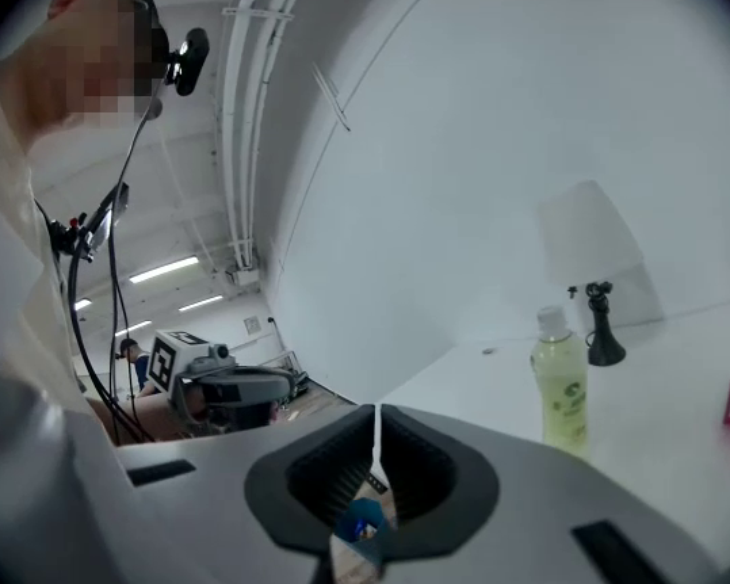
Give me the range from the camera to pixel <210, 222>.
316.5 cm.
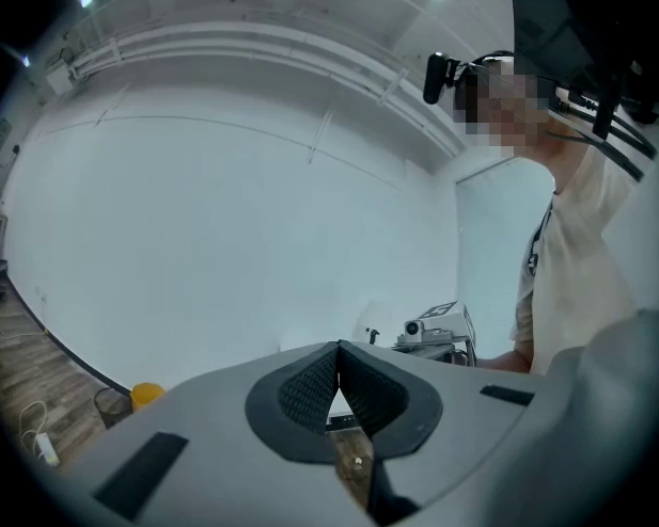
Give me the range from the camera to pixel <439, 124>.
101.3 cm.
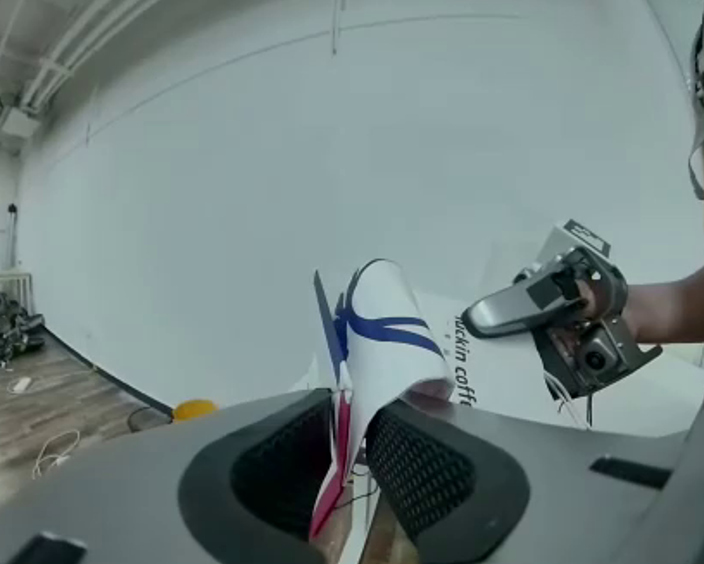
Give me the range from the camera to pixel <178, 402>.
143.3 cm.
